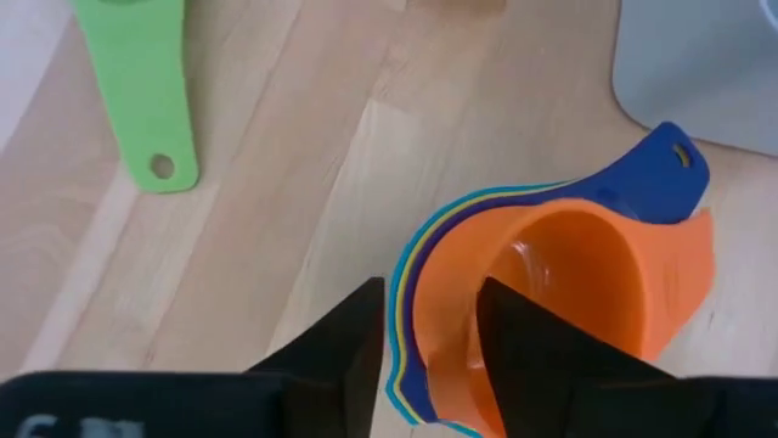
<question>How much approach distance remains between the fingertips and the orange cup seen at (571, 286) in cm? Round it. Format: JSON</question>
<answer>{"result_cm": 2}</answer>
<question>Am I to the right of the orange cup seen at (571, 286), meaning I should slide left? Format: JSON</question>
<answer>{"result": false}</answer>
